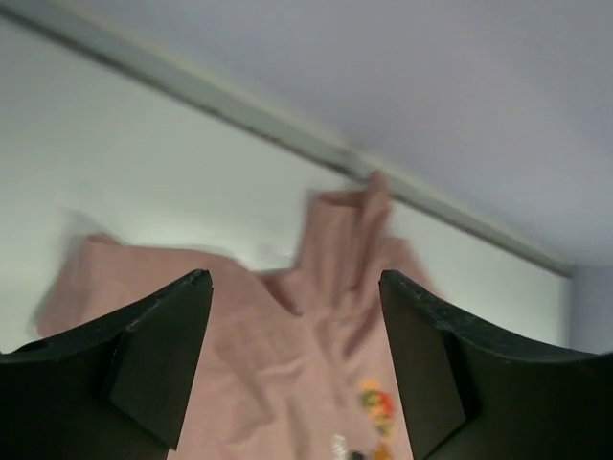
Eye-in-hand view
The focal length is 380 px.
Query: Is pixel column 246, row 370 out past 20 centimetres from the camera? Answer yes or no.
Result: yes
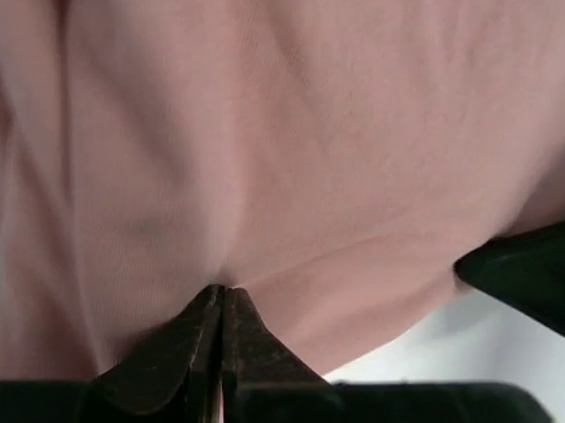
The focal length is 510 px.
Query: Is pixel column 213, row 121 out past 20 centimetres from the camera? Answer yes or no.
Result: no
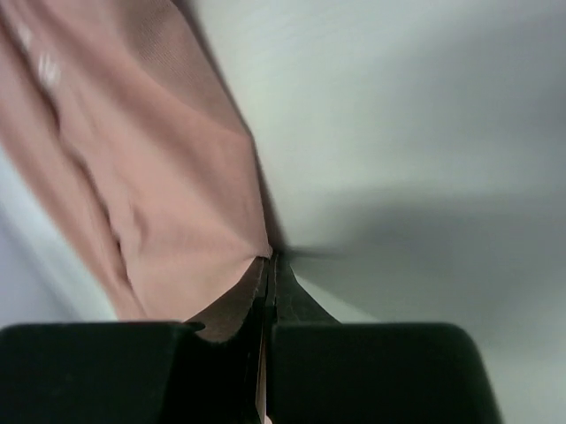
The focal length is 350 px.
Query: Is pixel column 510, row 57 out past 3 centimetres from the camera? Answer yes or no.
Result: yes
